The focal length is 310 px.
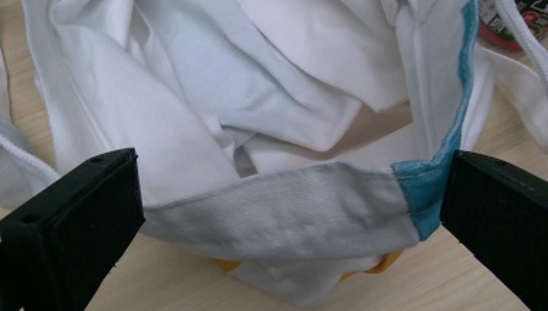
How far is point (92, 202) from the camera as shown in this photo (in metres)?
0.07

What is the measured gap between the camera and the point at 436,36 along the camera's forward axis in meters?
0.14

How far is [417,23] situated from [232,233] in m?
0.14

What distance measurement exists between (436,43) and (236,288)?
0.17m

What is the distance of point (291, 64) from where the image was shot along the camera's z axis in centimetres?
23.3

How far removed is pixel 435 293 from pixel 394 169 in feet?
0.46

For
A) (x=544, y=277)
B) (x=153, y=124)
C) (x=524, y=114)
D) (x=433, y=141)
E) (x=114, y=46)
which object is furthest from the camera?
(x=524, y=114)

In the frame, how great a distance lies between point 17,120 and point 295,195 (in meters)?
0.23

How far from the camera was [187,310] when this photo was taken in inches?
7.38

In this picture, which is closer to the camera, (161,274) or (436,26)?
(436,26)

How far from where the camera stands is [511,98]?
0.22 metres

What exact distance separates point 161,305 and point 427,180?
0.17m

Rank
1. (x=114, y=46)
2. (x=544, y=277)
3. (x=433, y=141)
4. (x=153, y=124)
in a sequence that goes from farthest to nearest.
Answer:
(x=114, y=46) → (x=153, y=124) → (x=433, y=141) → (x=544, y=277)

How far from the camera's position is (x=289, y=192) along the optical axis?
111 mm

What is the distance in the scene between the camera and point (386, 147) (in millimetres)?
195

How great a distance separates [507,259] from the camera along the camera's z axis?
7.4 cm

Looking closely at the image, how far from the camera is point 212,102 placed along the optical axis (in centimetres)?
22.7

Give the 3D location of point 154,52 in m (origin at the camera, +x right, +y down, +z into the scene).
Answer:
(-0.088, -0.076, 0.228)

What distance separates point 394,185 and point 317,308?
0.408 feet

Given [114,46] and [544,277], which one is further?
[114,46]

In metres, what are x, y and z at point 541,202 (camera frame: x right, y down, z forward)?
(0.056, 0.010, 0.066)

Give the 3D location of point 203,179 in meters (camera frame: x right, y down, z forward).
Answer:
(-0.035, 0.012, 0.153)

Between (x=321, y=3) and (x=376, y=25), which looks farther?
(x=321, y=3)
